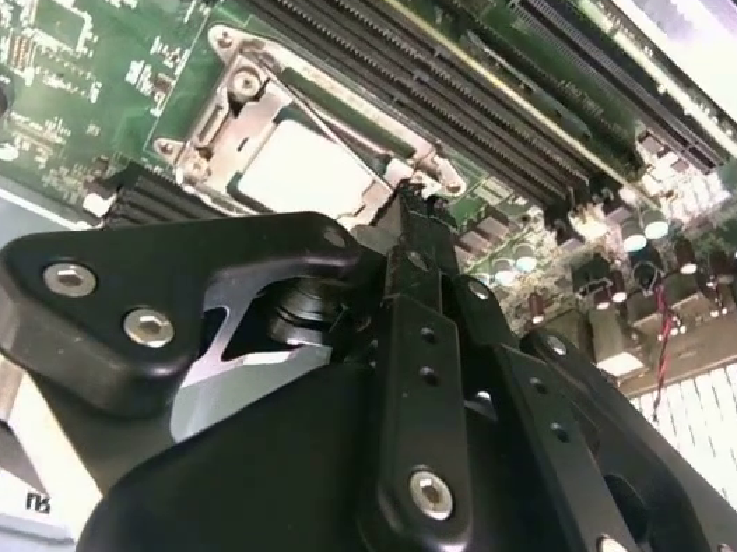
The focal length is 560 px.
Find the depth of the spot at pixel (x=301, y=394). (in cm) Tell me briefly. Close to 7.8 centimetres.
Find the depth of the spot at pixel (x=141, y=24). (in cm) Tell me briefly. Close to 16.9 centimetres.
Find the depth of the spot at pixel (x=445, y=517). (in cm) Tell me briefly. Close to 6.2 centimetres.
